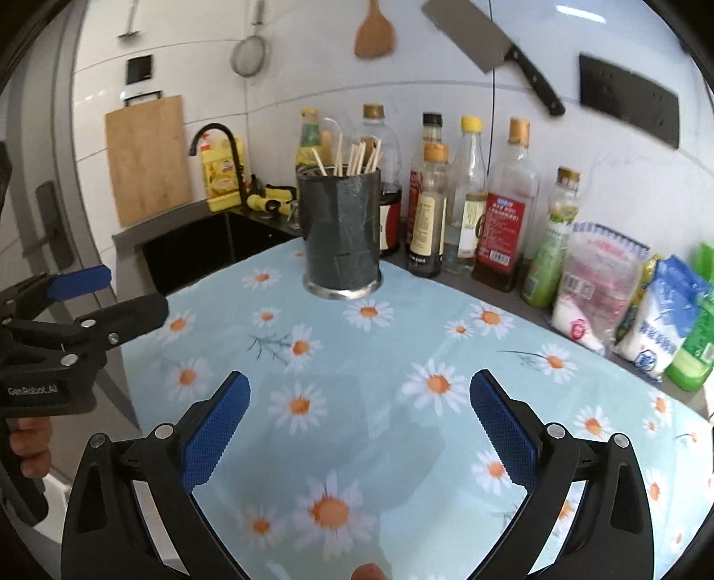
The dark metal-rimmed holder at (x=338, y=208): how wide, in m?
roughly 0.099 metres
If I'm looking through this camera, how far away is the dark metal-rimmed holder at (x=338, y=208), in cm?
roughly 30.3 centimetres
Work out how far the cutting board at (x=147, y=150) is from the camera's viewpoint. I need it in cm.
roughly 53.2 centimetres
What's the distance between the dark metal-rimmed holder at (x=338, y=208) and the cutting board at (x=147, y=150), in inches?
roughly 27.5 inches
